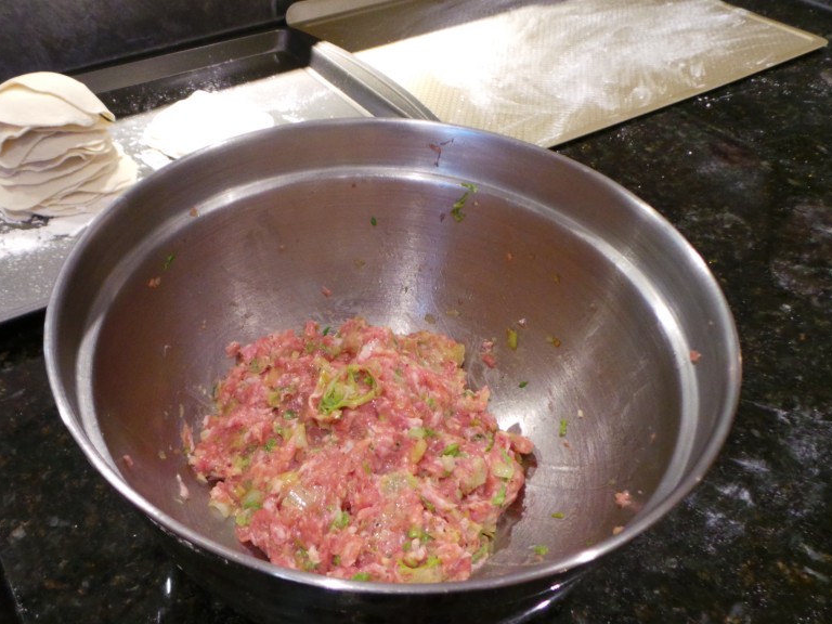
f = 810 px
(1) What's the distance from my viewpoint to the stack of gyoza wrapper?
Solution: 19.7 inches
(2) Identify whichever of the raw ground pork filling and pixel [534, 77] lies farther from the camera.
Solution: pixel [534, 77]
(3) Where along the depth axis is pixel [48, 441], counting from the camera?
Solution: 15.9 inches
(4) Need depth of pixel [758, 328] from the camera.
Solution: 19.0 inches
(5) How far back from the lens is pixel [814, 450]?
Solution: 16.6 inches
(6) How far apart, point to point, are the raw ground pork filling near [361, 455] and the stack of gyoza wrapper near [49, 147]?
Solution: 11.1 inches
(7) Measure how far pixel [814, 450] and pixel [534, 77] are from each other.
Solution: 15.7 inches
